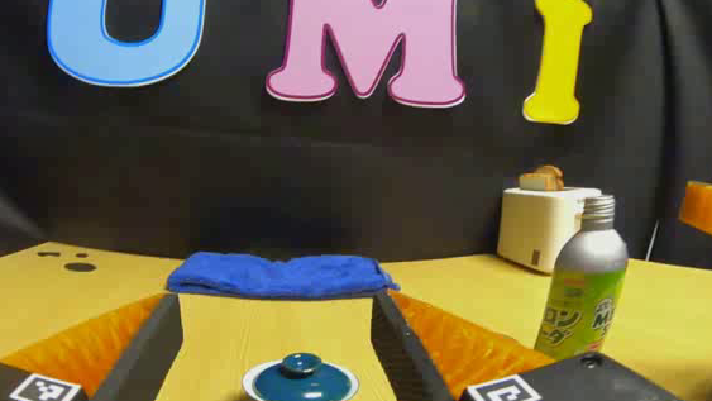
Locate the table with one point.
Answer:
[686,321]

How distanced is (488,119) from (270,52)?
1.506 feet

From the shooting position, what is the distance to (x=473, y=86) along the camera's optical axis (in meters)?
0.77

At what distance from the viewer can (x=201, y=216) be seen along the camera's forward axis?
727mm

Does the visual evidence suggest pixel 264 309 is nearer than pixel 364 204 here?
Yes

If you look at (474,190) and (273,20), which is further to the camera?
(474,190)

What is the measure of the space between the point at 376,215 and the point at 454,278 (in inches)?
8.21

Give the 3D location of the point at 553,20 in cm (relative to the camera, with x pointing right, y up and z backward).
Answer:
(46.3, 41.7, -75.7)

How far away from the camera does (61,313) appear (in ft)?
1.28

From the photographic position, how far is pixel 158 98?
63.7cm

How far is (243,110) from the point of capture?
67.9 centimetres

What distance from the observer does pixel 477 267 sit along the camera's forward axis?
79.9 cm

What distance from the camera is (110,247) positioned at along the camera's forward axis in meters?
0.71

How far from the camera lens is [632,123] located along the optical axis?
894 millimetres

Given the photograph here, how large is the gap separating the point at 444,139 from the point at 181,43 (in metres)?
0.53

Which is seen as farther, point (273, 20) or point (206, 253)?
point (206, 253)

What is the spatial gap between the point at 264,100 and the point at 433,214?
0.42m

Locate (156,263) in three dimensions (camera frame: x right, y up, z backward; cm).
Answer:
(-36.0, -14.9, -69.3)
